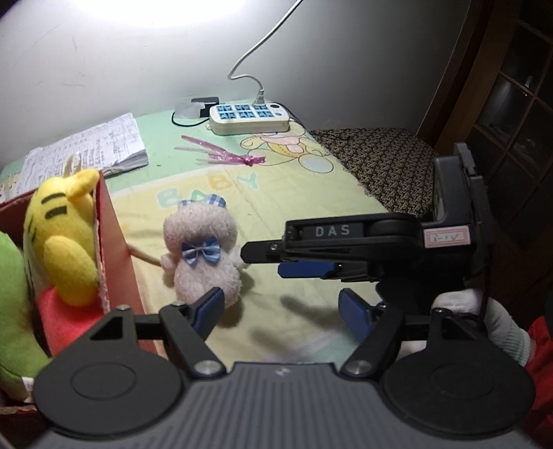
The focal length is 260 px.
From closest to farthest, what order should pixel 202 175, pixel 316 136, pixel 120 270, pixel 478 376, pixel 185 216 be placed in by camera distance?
1. pixel 478 376
2. pixel 120 270
3. pixel 185 216
4. pixel 202 175
5. pixel 316 136

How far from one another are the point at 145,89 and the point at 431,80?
115.3 cm

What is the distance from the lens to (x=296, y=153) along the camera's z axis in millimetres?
481

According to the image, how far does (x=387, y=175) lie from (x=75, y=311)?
2.628 feet

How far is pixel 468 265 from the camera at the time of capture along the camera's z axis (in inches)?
5.66

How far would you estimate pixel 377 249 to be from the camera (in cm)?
14.4

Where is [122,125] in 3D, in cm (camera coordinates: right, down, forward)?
(-34.8, -22.5, 43.7)

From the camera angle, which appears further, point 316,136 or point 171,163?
point 316,136

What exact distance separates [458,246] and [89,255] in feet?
0.76

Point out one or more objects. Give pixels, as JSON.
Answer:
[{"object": "yellow plush toy", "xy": [62, 241]}, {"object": "green plush", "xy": [12, 304]}]

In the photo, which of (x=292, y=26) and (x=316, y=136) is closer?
(x=292, y=26)

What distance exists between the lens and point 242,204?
365 mm

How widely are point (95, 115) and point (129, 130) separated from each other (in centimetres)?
12.2

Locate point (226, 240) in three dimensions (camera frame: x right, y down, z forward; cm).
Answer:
(-6.0, 1.0, 25.9)

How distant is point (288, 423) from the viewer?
4.1 cm

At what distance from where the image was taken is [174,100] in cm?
51.8

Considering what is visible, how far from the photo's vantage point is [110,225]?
0.612 ft

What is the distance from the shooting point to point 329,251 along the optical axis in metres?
0.16
